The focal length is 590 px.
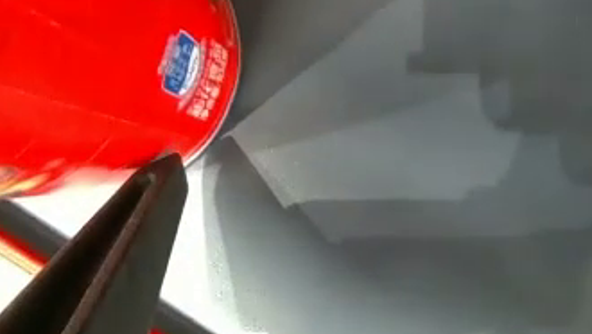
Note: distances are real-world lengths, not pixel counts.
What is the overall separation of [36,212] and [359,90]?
0.305 ft

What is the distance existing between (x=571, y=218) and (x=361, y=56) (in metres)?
0.065

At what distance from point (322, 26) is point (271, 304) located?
0.071m

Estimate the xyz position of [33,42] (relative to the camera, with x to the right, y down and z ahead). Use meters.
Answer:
(-0.032, -0.015, 0.077)

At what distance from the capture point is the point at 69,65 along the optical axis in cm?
8.5

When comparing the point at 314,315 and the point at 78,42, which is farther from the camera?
the point at 314,315

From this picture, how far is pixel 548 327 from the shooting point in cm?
13.8

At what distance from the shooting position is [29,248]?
167 mm

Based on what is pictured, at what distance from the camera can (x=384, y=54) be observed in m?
0.140

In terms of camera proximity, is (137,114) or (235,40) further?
(235,40)

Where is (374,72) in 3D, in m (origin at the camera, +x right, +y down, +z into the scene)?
(0.019, -0.022, 0.141)

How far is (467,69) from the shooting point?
138 mm

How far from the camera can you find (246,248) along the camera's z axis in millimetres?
151

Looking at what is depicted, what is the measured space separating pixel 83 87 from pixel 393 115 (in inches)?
2.93

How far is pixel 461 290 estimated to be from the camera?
141 mm

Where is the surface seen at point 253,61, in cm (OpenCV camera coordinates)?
(-1.0, -2.6, 14.8)

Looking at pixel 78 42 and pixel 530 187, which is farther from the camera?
pixel 530 187

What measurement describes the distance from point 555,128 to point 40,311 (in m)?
0.115

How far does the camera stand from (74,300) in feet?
0.297

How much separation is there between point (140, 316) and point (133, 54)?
0.146 ft

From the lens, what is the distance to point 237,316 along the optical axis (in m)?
0.152
